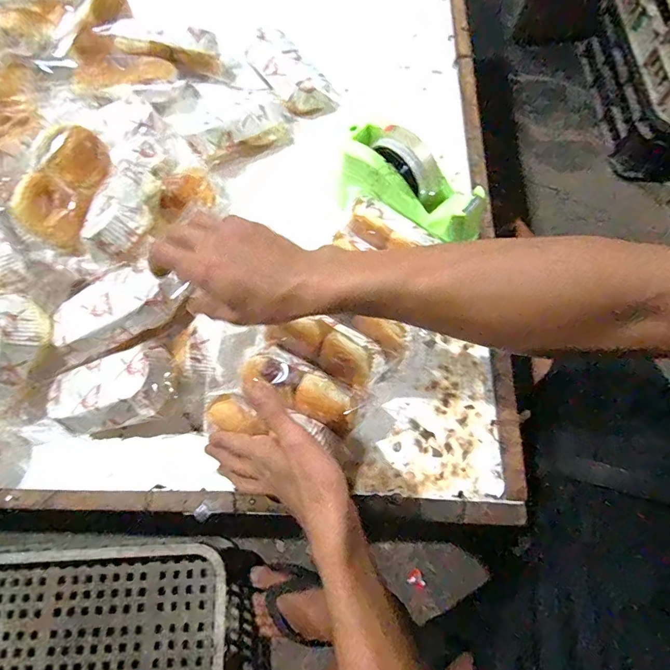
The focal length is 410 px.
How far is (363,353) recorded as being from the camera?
40.6 cm

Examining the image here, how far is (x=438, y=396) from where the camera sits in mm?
462

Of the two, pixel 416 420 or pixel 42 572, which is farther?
pixel 42 572

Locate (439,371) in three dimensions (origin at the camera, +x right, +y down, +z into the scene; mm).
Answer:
(120, 42, 471)

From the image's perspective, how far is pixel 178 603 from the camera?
64.3cm

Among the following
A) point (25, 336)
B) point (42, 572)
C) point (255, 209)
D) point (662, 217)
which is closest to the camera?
point (25, 336)

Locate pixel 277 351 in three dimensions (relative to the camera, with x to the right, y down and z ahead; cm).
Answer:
(-5.9, 1.7, 42.2)

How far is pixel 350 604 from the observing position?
0.878ft

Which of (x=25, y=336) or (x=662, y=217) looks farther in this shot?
(x=662, y=217)

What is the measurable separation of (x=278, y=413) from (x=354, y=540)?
0.350ft

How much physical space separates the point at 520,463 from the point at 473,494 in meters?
0.058

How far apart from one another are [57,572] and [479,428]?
687mm

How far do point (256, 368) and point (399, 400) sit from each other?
6.52 inches

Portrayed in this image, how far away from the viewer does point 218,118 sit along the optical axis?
1.766 feet

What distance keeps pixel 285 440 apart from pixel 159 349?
0.192m

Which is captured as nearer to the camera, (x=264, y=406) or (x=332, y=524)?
(x=332, y=524)

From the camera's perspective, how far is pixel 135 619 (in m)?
0.631

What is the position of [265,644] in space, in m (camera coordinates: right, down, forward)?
(-0.109, 0.487, 0.643)

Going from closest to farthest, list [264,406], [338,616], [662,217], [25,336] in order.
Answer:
1. [338,616]
2. [264,406]
3. [25,336]
4. [662,217]

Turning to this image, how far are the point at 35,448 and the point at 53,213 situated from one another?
25.8 cm

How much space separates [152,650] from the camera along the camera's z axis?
619mm

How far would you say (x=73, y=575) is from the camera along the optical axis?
642 mm

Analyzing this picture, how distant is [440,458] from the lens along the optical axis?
438mm
